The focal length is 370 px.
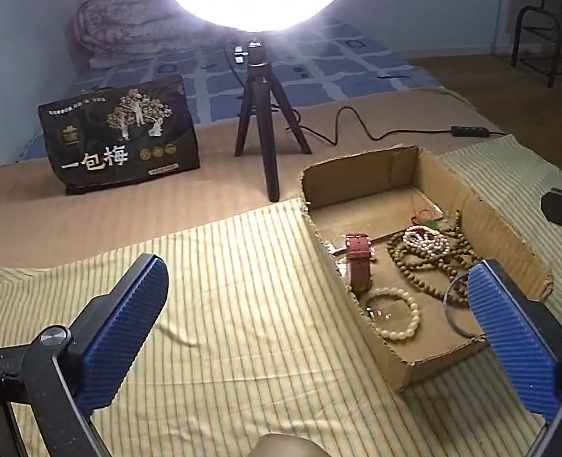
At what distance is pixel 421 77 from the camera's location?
784mm

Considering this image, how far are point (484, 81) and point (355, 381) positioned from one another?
5.669ft

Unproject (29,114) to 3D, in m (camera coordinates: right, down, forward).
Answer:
(-0.639, -0.244, 0.737)

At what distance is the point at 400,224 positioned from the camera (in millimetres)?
416

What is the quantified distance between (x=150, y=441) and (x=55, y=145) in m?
0.42

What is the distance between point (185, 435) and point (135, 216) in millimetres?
306

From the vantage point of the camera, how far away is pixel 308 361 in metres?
0.32

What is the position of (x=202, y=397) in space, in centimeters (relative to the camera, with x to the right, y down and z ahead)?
(-7.0, 15.1, 29.6)

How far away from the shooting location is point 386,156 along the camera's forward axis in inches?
17.23

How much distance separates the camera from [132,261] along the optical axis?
0.42 meters

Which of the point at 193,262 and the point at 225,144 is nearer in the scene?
the point at 193,262

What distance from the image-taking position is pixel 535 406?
0.217 feet

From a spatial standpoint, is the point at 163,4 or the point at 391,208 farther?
the point at 163,4

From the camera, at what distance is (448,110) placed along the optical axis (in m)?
0.64

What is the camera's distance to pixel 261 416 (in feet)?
0.92

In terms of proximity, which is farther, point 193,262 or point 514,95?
point 514,95

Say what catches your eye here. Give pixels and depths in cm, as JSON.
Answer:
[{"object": "watch", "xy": [360, 256], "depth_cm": 32.4}, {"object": "box", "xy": [361, 179], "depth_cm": 44.8}]

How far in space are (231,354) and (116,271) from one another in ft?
0.58
